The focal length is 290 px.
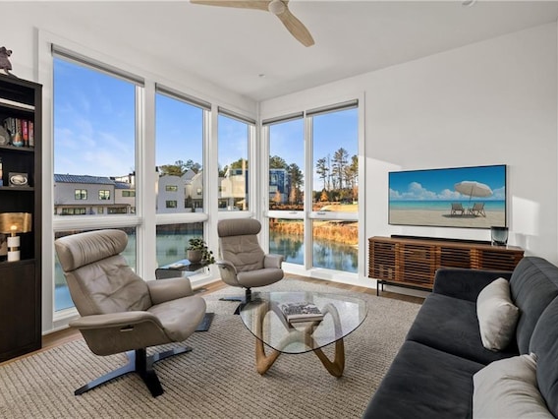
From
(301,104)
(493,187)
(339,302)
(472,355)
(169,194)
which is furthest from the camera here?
(301,104)

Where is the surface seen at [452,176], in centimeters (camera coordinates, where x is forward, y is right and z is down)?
(353, 212, -40)

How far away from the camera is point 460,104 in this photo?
11.5ft

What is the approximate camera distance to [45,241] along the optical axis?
286cm

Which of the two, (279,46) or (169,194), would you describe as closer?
(279,46)

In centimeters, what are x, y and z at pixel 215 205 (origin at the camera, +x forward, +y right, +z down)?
(467, -99, -7)

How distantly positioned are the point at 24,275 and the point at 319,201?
12.2ft

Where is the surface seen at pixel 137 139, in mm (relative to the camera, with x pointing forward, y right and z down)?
(3731, -1760, -875)

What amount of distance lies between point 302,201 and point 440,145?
2252mm

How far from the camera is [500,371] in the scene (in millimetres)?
1150

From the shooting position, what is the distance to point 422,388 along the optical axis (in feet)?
4.07

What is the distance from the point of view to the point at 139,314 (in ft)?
5.88

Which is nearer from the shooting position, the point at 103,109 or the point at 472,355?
the point at 472,355

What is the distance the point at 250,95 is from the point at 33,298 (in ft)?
13.3

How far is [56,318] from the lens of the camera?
9.81 feet

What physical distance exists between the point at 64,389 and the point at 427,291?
12.3ft

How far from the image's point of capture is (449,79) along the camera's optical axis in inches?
140

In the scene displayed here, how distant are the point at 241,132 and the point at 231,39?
203cm

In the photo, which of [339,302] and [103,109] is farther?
[103,109]

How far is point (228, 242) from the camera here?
3.79 meters

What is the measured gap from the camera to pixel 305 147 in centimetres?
493

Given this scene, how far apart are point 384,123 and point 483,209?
1.68 metres

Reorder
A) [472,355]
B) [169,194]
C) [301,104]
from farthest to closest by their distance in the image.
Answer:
[301,104]
[169,194]
[472,355]
